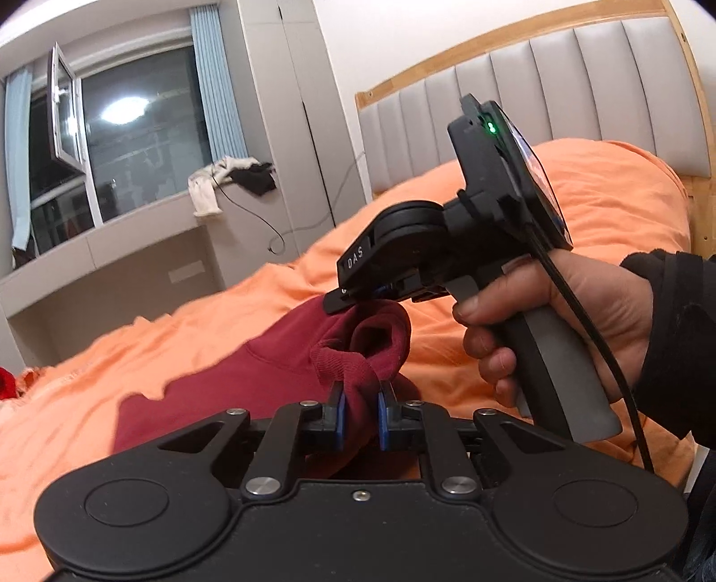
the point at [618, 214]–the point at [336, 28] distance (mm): 2157
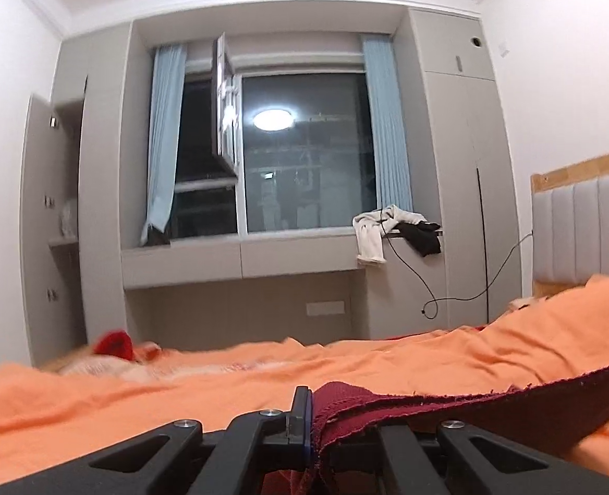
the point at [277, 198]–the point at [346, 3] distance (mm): 1559
